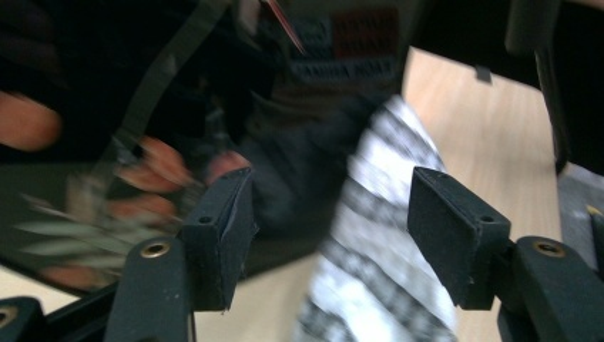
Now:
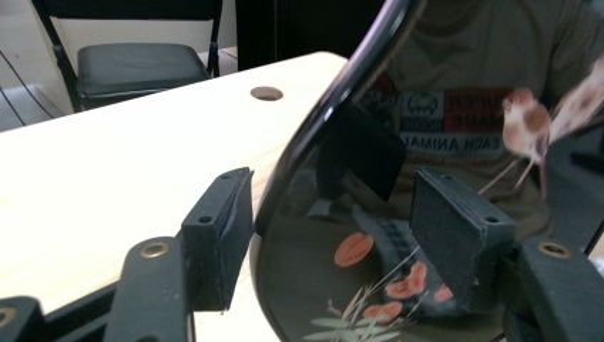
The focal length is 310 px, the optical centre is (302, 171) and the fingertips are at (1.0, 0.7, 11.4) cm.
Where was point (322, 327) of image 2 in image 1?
[46, 234]
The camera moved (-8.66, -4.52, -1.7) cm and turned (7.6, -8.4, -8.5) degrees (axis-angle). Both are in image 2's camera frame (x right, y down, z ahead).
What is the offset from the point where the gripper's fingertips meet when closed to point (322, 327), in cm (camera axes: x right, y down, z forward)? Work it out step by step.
Match in image 1: (46, 234)
Lens distortion: small
Without the rotation = (46, 234) rotated by (-7.6, 8.4, 8.5) degrees = (101, 236)
Parallax in x = 101 - 322 = -221 px
Pixels from centre = 101 - 302 = -201 px
Depth = (focal length · move right - pixels from centre · move ahead) / parallax = (310 · (-8.66) - (-201) · (-1.7)) / (-221) = (-2684.6 - 341.7) / (-221) = -3026.3 / (-221) = 13.7 cm
Right of the camera = (x - centre x) · depth / focal length = (322 - 302) · 13.7 / 310 = 0.9 cm
Down from the camera = (y - centre y) · depth / focal length = (327 - 171) · 13.7 / 310 = 6.9 cm
From the fingertips = (right, down, depth) - fingertips = (0.9, 6.9, 13.7) - (1.0, 0.7, 11.4) = (-0.1, 6.2, 2.3) cm
Between the fingers? no
